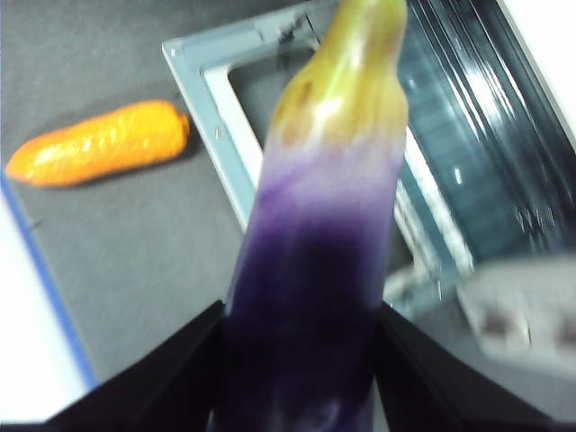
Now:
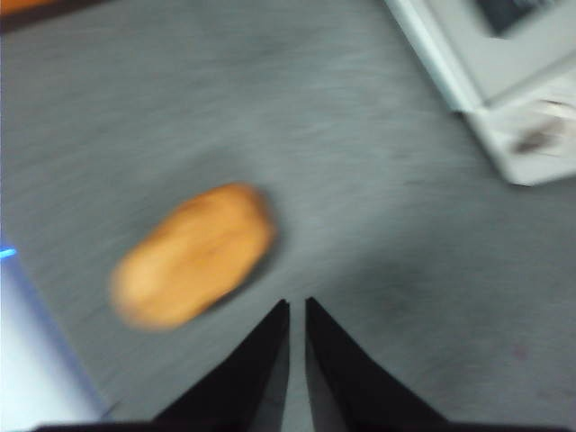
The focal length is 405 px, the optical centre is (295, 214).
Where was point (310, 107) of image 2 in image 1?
hidden
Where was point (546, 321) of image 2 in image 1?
out of view
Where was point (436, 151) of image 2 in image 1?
[429, 304]
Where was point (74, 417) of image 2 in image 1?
out of view
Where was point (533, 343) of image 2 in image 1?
out of view
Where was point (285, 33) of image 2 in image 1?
hidden
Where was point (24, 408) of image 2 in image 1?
out of view
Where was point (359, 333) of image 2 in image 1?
out of view
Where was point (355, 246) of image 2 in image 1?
hidden
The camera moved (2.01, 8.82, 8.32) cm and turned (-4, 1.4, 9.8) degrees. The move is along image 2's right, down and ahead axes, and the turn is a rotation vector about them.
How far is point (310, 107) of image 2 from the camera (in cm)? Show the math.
In image 1: hidden, so can't triangulate
Estimated depth ≈ 30.5 cm
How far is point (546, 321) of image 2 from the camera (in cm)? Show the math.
In image 1: out of view, so can't triangulate
Estimated depth ≈ 32.8 cm
